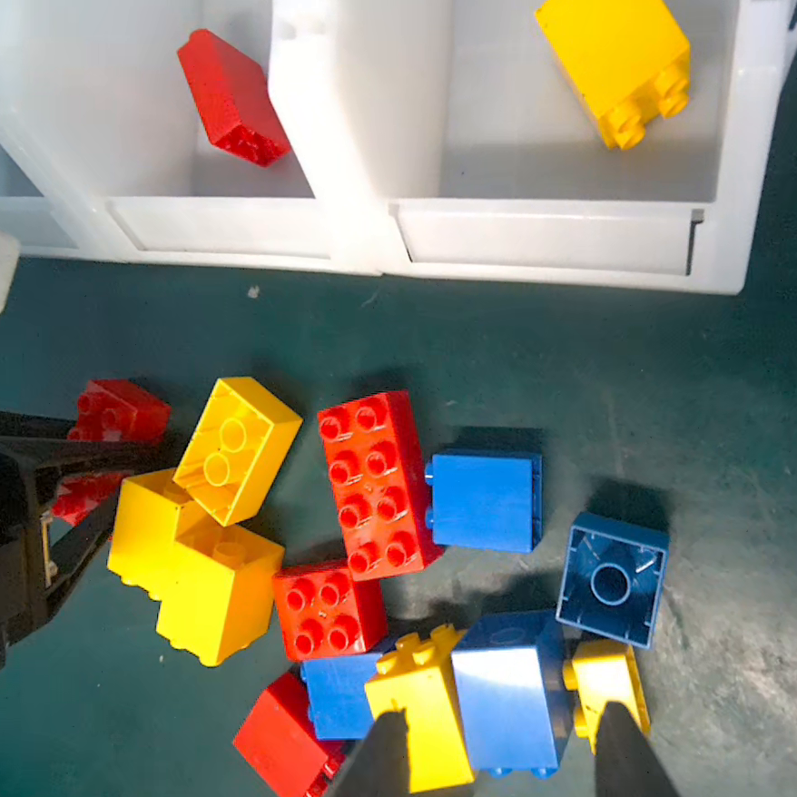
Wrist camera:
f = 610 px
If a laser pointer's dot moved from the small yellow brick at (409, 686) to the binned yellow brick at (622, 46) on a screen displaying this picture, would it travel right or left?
Right
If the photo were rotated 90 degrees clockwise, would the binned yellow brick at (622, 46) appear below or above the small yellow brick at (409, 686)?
Below
